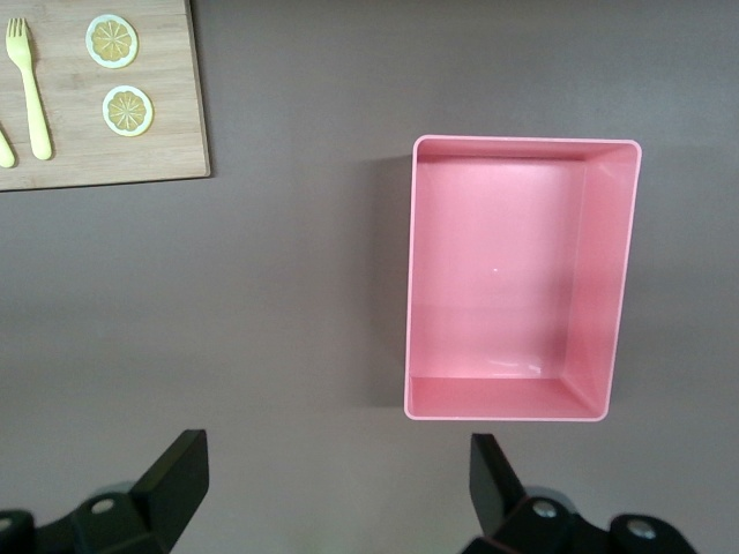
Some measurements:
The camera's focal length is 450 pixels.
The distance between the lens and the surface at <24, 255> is 58 centimeters.
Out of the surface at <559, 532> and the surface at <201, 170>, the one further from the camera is the surface at <201, 170>.
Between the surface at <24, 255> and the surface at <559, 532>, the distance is 70 centimeters.
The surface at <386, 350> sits 61 centimeters from the camera.
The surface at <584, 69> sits 54 centimeters from the camera.
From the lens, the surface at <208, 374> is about 62 centimeters away.
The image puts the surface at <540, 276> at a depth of 59 centimeters.
